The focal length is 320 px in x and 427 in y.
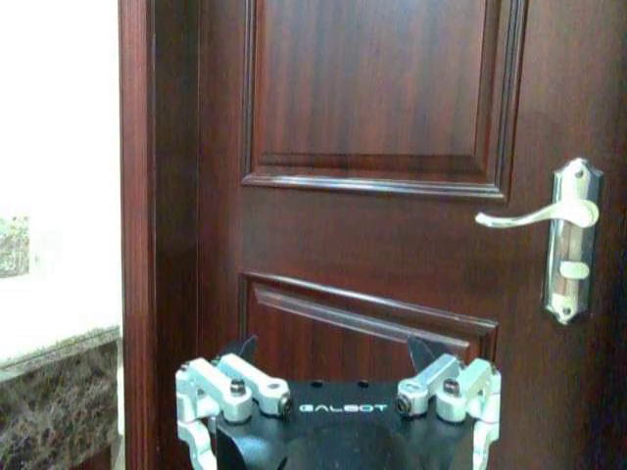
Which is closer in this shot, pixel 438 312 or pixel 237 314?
pixel 438 312

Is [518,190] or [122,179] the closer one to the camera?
[518,190]

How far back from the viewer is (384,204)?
1.631ft

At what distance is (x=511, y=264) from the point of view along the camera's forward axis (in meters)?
0.42

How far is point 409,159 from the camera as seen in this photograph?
47.6 centimetres

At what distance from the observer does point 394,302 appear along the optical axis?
1.631 feet

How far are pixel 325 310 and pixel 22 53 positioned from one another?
2.835ft

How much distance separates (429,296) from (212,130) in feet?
1.55

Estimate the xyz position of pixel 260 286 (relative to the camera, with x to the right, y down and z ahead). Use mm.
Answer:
(-110, 68, 616)

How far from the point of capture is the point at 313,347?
570 millimetres

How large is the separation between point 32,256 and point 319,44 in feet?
2.60

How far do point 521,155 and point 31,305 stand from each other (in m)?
0.87

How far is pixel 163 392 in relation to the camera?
2.088 ft

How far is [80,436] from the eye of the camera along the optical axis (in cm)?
60.3

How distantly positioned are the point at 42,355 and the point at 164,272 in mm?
201

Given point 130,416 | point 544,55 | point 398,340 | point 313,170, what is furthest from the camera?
point 130,416

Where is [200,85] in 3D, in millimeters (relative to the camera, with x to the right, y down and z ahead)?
(-237, -233, 650)

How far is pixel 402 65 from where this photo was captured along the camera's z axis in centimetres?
47.3

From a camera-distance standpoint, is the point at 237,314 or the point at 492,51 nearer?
the point at 492,51

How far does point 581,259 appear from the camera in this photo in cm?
37.4

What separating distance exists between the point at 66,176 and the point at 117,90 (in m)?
0.28

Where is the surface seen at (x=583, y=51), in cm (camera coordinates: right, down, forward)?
(31.0, -16.4, 37.6)

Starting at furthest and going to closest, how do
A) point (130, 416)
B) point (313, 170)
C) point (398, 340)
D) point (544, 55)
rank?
point (130, 416) → point (313, 170) → point (398, 340) → point (544, 55)
